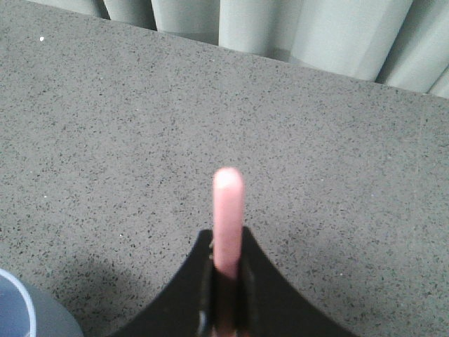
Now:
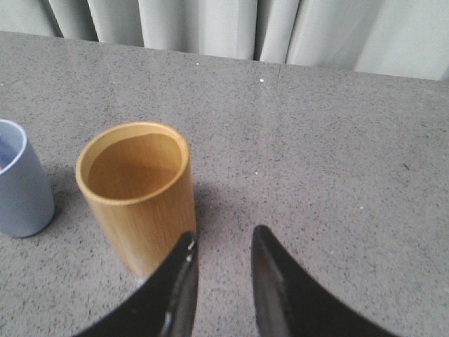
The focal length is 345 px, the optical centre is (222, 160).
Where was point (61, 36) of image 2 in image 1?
[107, 18]
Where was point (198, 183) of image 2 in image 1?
hidden
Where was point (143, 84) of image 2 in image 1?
[217, 115]
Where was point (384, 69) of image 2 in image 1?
out of view
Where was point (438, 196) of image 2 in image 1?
out of view
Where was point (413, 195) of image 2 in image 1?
out of view
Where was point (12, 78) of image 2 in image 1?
[39, 87]
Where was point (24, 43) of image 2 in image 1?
[58, 25]
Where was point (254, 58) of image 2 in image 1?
[377, 79]
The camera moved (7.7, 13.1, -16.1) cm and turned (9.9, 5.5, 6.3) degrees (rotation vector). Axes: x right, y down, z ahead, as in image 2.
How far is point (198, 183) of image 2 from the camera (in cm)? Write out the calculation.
Same point in image 1: hidden, so can't triangulate
Depth by eye ~ 39.8 cm
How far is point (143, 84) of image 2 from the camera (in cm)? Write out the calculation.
Same point in image 1: (217, 115)
Lens distortion: small
Without the rotation = (217, 115) rotated by (-9.9, -5.5, -6.3) degrees = (182, 177)
Disparity in y = 177 - 84 = 93 px
Pixels from centre = 177 - 160 = 17 px
Depth = (focal length * move down - pixels from centre * move ahead) / disparity = (345 * 13.1 - 17 * (-16.1)) / 93 = (4519.5 - (-273.7)) / 93 = 4793.2 / 93 = 51.5 cm
